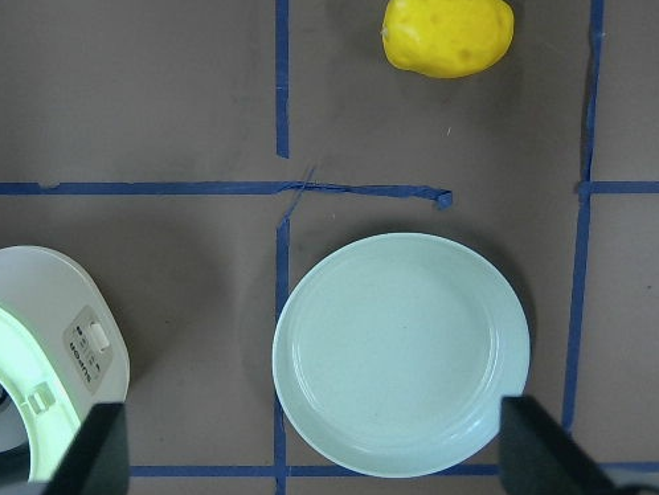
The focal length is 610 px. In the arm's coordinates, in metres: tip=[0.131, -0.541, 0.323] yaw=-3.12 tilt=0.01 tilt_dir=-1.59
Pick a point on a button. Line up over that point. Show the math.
Button: pixel (95, 340)
Going straight down, the gripper lands at: (280, 231)
Gap right in the image ≈ -0.127 m
Gap up in the image ≈ -0.059 m
Image right, in the arm's axes = (cos(yaw), sin(yaw)) = (cos(-3.12), sin(-3.12)) = (-1.000, -0.022)
Image up, in the arm's axes = (-sin(yaw), cos(yaw)) = (0.022, -1.000)
Move = gap right × image right + gap up × image up = -0.127 × (-1.000, -0.022) + (-0.059) × (0.022, -1.000) = (0.126, 0.062) m
New position = tip + move = (0.131, -0.541) + (0.126, 0.062) = (0.257, -0.479) m
Length of the move = √(0.126² + 0.062²) = 0.140 m
Lined up already (within 0.02 m)? 0.140 ≥ 0.02, so no
